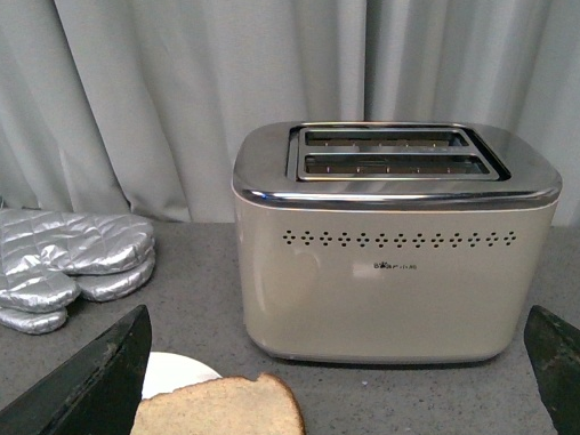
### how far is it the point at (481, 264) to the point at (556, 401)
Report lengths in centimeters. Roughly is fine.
27 cm

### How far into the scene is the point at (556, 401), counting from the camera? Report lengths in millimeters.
88 mm

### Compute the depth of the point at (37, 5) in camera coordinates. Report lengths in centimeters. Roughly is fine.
48 cm

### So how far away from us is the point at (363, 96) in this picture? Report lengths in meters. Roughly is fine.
0.55 m

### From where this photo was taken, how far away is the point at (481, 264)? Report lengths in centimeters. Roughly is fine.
34 cm

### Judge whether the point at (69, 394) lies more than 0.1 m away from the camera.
no

